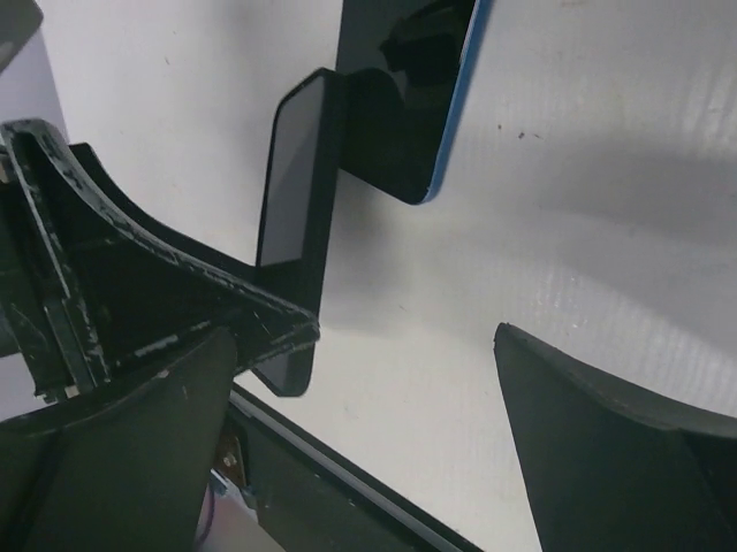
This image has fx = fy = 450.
Tell me the sideways distance I'd have to cover to line up with the phone at <408, 52>. (Unit: m)
Answer:
About 0.017 m right, I think.
If the hand keeps moving straight where it points, how far until the fingertips are level with the phone at <408, 52>? (Unit: m)
Answer:
Looks like 0.112 m.
